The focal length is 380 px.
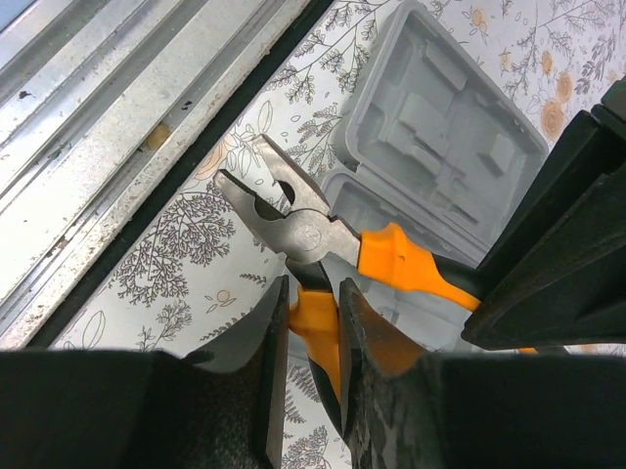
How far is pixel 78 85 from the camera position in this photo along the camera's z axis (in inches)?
7.17

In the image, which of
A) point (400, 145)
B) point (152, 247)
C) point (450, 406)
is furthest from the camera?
point (400, 145)

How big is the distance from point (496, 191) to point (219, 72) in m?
0.251

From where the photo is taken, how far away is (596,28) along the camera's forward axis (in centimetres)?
41.2

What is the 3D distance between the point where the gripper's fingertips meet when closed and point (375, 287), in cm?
12.7

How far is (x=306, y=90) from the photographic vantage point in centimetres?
24.4

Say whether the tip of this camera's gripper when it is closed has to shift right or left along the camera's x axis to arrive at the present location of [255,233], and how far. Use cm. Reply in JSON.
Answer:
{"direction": "left", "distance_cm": 2.1}

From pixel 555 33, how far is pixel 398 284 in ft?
1.266

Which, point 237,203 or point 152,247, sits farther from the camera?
point 152,247

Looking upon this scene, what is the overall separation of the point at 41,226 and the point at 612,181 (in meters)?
0.221

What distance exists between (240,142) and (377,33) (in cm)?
13.1

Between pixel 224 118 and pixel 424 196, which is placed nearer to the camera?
pixel 224 118

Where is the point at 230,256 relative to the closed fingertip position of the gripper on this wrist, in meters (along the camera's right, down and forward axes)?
(-0.050, -0.008, 0.077)

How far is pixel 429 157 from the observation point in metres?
0.276

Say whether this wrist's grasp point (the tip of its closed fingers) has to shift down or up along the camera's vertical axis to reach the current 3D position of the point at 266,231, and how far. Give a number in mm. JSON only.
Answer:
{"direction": "up", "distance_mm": 21}

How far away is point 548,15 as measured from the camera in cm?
36.7

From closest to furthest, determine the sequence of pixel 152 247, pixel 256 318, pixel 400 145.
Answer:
pixel 256 318 → pixel 152 247 → pixel 400 145

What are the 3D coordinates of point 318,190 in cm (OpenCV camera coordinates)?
(0.1, -1.7, 13.5)

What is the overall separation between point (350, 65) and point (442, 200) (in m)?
0.120

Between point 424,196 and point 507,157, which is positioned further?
point 507,157

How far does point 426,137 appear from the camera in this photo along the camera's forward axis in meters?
0.273

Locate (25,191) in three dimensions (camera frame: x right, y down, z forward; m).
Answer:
(-0.135, -0.022, 0.175)

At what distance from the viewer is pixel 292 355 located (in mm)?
77

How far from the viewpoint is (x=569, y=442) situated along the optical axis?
29 millimetres

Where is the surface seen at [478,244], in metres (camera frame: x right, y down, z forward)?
(0.136, 0.005, 0.319)

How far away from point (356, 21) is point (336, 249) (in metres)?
0.197

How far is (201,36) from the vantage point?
0.209 meters
